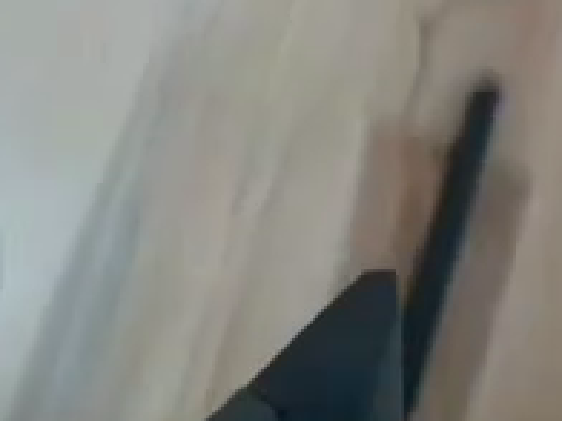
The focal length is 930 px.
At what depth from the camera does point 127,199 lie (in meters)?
0.20

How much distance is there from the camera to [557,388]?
0.659 feet

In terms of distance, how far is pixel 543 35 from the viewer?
0.694 feet

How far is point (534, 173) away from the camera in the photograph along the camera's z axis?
0.678 feet

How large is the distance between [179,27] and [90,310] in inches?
2.41

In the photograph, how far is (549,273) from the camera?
20.4 centimetres

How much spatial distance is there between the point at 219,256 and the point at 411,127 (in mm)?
50

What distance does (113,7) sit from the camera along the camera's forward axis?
7.86 inches

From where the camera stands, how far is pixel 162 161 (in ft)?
0.65

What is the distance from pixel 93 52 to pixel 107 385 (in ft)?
0.22

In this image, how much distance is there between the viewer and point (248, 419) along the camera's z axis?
0.08m

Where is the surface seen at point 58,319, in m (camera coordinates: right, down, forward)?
(-0.042, 0.021, 0.191)

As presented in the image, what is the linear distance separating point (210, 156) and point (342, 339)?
0.11 m

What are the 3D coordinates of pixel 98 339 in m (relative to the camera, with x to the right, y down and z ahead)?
(-0.035, 0.025, 0.191)

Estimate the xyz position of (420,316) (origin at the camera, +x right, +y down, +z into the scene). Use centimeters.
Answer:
(3.0, 2.3, 19.8)

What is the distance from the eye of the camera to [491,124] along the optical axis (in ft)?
0.68

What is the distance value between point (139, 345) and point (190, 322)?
1.1 centimetres

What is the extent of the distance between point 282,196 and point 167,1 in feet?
0.16
